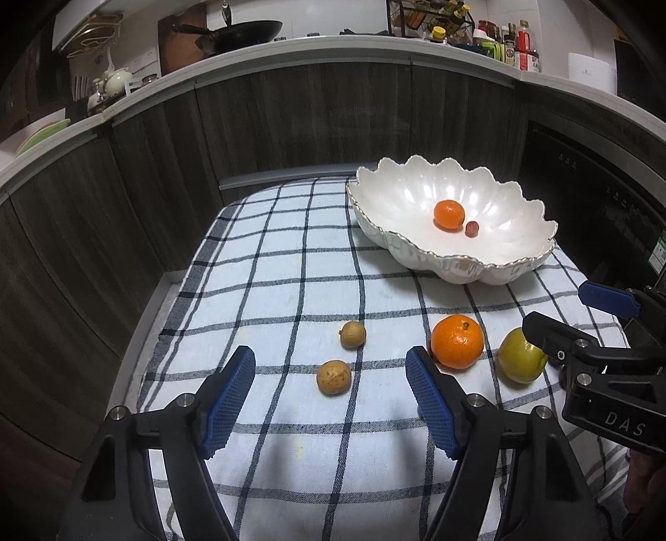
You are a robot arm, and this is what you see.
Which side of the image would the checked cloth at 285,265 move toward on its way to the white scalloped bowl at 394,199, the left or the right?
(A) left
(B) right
B
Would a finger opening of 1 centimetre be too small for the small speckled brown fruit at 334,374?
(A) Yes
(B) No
A
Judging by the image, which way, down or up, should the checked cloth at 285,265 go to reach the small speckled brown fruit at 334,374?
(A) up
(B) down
B
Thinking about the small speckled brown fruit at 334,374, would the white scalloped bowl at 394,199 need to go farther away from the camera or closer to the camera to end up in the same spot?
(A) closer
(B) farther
A
